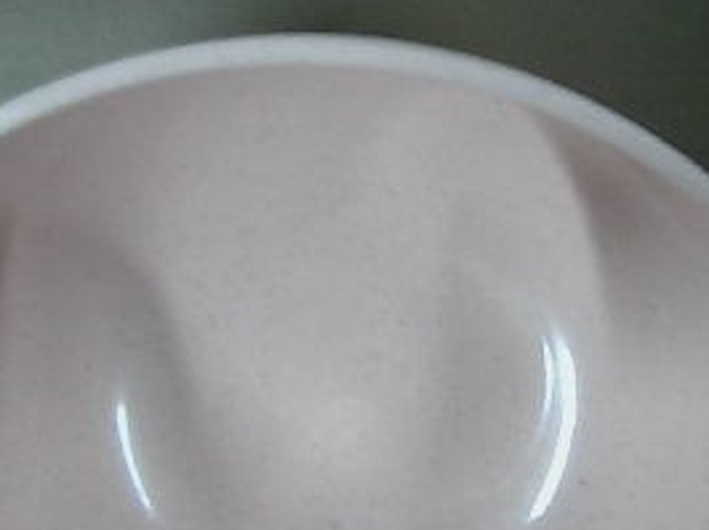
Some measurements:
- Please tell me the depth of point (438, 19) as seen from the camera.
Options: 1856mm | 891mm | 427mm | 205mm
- 205mm
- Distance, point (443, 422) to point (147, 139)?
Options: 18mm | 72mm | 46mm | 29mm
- 72mm
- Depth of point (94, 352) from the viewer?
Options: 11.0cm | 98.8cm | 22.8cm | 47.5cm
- 22.8cm
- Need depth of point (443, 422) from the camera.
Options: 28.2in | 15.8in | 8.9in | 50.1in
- 8.9in
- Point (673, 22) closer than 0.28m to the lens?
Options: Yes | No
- Yes
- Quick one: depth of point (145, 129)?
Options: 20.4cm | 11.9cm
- 20.4cm
